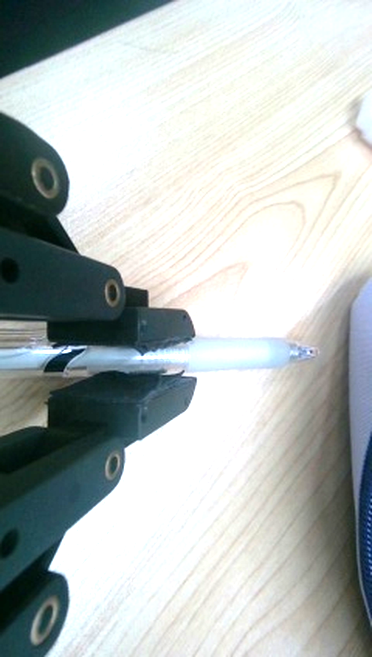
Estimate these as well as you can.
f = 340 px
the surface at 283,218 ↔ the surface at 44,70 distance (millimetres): 103
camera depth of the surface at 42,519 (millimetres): 51
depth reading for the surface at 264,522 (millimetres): 123
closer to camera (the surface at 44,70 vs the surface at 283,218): surface at 44,70
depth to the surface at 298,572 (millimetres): 125
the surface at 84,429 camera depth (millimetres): 71
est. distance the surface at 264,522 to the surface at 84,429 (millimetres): 87
